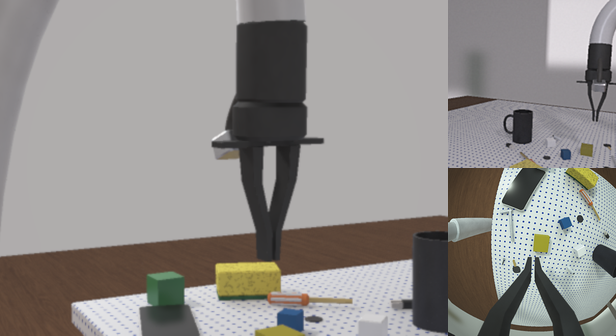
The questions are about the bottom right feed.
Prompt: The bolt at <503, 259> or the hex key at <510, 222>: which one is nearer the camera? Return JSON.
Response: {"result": "hex key"}

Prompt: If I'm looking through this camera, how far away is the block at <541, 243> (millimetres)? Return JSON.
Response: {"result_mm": 189}

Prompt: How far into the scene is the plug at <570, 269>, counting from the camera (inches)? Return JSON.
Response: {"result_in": 9.2}

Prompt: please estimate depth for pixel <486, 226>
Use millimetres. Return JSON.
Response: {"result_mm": 360}

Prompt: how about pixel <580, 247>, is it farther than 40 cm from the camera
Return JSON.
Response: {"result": false}

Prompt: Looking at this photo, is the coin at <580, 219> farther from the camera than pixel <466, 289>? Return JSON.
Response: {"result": false}

